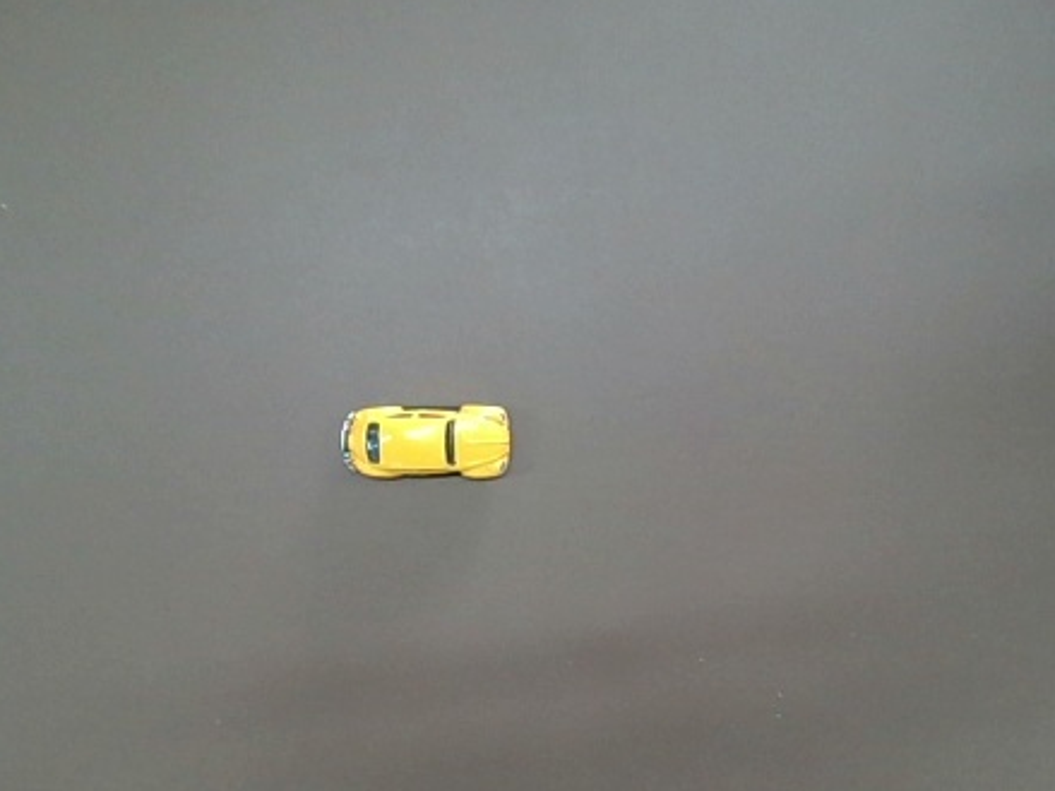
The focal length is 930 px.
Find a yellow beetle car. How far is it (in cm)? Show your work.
Pixel: (397, 441)
Endpoints: (342, 441), (510, 441)
Span in the image = 510 - 342 = 168 px
Actual span ≈ 11.0 cm
Distance = focal length * actual span / span in the image = 930 * 11.0 / 168 = 60.9 cm
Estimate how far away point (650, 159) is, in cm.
60.6
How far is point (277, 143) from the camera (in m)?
0.602
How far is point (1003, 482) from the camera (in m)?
0.634
